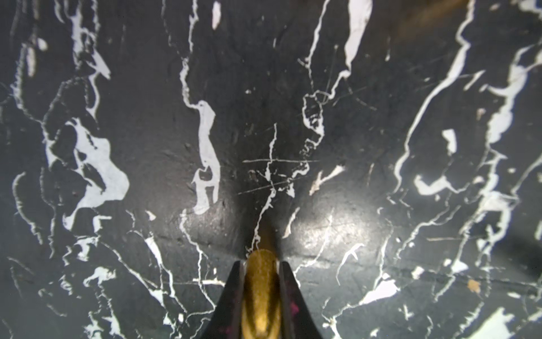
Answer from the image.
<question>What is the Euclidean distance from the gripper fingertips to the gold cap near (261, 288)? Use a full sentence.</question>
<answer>Distance from the claw tips to the gold cap near (261, 288) is estimated at 1.7 cm.</answer>
